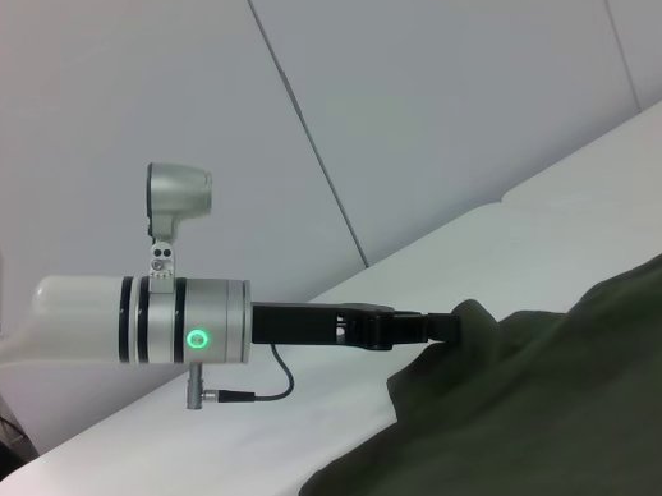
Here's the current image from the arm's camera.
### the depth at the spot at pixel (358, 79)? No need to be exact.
0.82m

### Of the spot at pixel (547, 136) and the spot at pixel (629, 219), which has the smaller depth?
The spot at pixel (629, 219)

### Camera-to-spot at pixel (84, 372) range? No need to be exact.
0.79m

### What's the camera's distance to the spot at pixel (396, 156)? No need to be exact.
0.85m

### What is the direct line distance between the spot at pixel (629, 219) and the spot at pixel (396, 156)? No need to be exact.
0.26m

